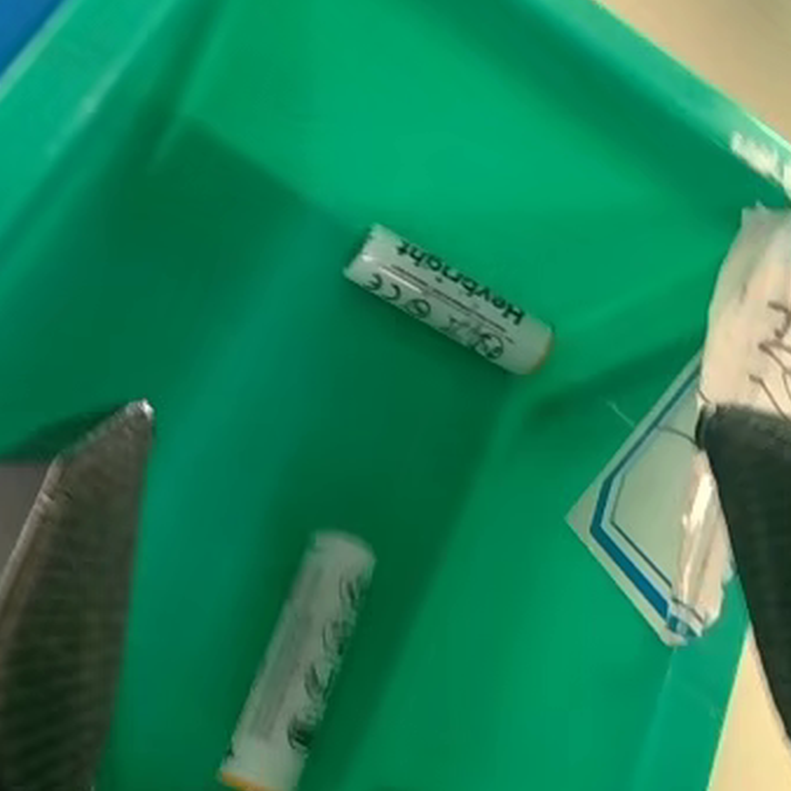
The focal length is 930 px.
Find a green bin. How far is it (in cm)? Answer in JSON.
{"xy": [310, 52], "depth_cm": 17.5}
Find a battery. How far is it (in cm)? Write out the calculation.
Pixel: (263, 761)
Opposite edges: (266, 655), (334, 680)
Apparent size = √((334 - 266)² + (680 - 655)²) = 72 px
Actual size ≈ 1.5 cm
Distance = focal length · actual size / apparent size = 930 · 1.5 / 72 = 19.4 cm
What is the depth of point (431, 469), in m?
0.21
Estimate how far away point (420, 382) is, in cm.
21.7
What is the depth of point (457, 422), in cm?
21.8
